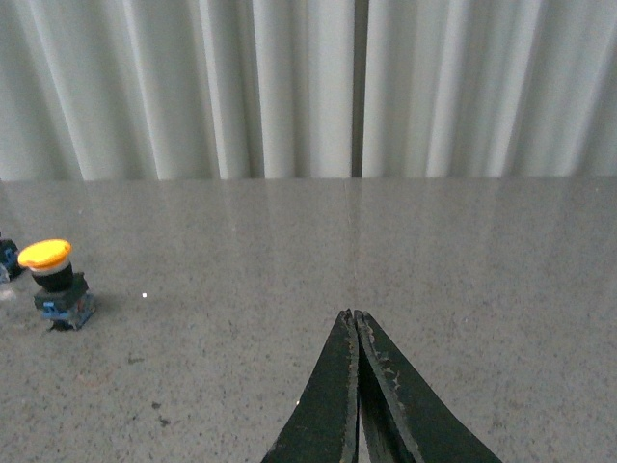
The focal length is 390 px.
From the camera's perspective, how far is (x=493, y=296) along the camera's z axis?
15.12 inches

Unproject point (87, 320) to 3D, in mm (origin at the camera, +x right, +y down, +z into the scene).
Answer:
(-209, 80, 359)

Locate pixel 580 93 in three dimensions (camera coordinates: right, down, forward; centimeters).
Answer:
(45.1, -23.7, 63.0)

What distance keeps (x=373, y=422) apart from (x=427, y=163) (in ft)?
2.235

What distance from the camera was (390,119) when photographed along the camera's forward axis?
0.663 m

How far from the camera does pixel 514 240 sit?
18.98 inches

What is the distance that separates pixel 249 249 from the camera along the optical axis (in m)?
0.473

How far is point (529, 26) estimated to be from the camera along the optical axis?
0.576 meters

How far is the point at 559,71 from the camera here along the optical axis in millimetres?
630

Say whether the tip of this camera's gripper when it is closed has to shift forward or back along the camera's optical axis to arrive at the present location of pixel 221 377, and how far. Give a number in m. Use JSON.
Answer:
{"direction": "forward", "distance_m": 0.199}

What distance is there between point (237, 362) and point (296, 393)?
0.058 m

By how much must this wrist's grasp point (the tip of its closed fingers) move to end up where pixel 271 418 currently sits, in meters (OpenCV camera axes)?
(-0.034, 0.105, 0.167)

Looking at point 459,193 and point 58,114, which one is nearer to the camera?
point 459,193

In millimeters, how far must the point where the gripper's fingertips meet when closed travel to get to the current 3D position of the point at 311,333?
249

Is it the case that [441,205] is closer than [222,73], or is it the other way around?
[441,205]

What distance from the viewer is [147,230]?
522 mm

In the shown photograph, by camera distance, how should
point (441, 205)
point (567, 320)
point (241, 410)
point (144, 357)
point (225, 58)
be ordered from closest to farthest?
1. point (241, 410)
2. point (144, 357)
3. point (567, 320)
4. point (441, 205)
5. point (225, 58)

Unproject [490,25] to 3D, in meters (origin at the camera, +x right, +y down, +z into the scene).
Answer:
(0.285, -0.332, 0.598)

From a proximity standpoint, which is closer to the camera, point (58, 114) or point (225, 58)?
point (225, 58)

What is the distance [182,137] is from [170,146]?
28mm

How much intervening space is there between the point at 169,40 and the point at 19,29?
0.817 feet

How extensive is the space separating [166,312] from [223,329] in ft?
0.212

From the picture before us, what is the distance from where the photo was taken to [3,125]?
26.66 inches

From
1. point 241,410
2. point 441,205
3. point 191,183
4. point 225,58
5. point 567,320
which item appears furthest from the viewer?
point 191,183

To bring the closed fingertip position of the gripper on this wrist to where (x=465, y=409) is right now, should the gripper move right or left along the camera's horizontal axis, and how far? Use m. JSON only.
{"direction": "right", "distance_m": 0.103}

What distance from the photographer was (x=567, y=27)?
0.596 meters

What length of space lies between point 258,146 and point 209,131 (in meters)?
0.096
